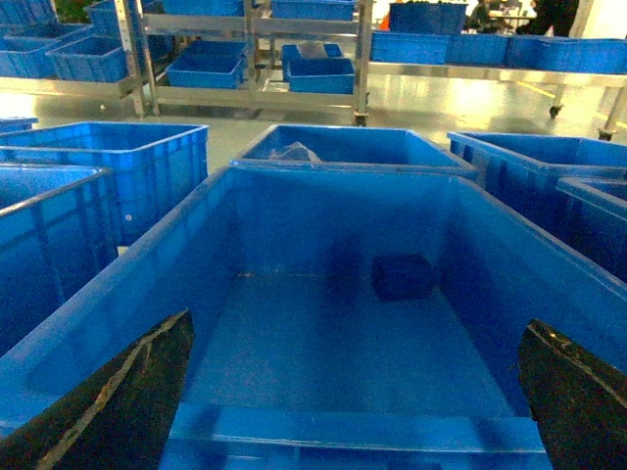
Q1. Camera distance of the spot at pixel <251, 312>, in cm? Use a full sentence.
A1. From the viewpoint of this photo, the spot at pixel <251, 312> is 48.3cm away.

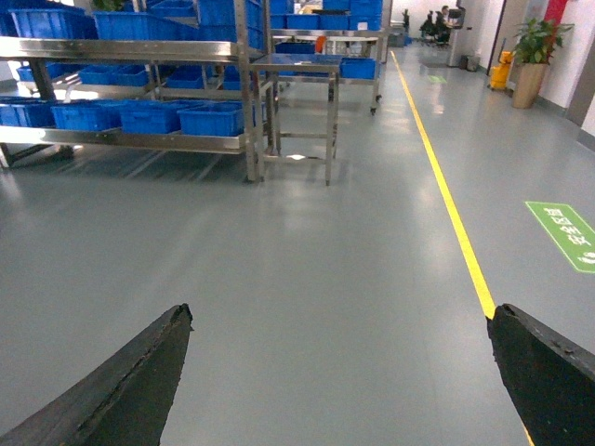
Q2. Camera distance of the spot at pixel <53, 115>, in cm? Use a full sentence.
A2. From the viewpoint of this photo, the spot at pixel <53, 115> is 256.5cm away.

